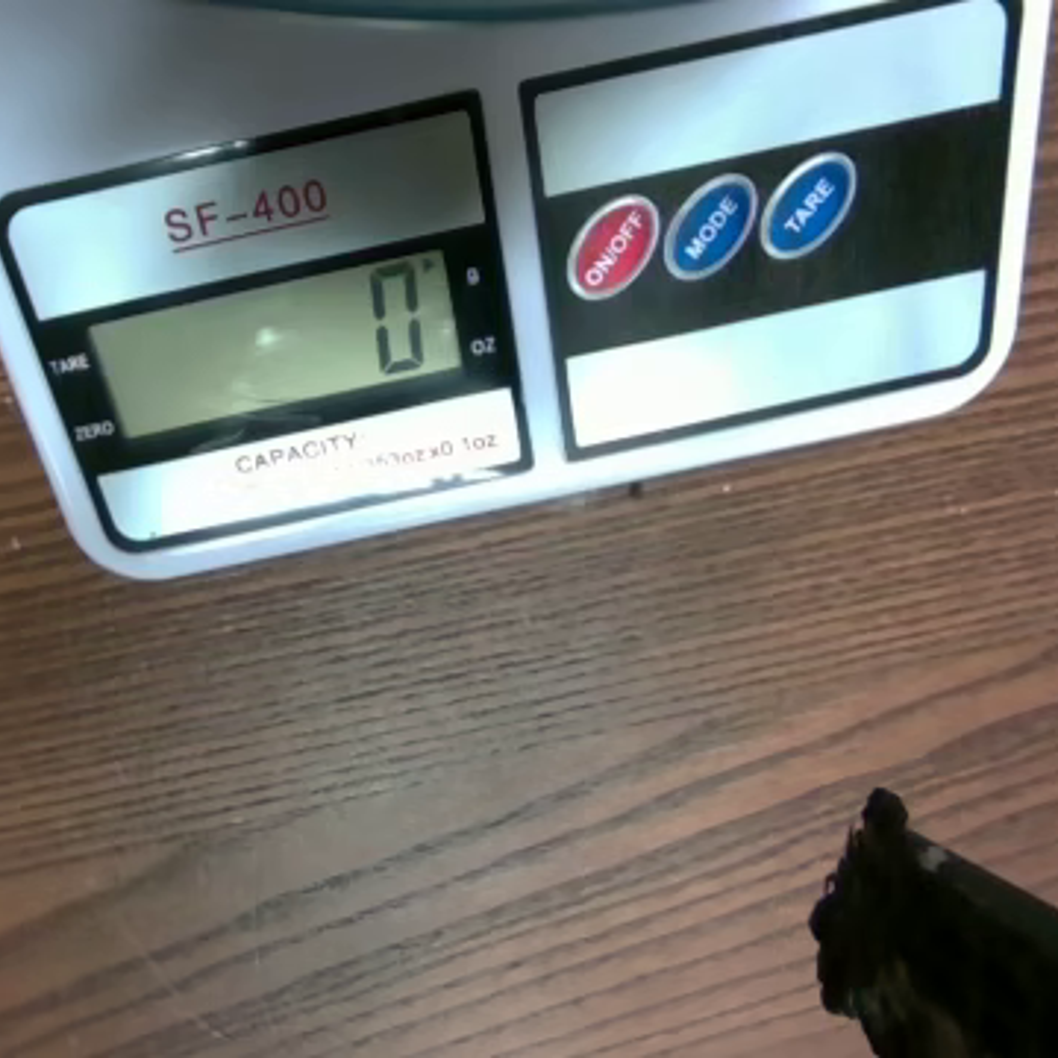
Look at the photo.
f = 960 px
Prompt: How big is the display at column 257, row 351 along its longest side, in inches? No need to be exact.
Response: 2 inches, roughly.

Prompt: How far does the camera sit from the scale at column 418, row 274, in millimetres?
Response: It's 138 millimetres away.

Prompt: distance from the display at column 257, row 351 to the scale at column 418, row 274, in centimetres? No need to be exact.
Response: Approximately 3 centimetres.

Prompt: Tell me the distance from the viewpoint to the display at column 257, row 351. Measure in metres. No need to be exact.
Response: 0.14 metres.

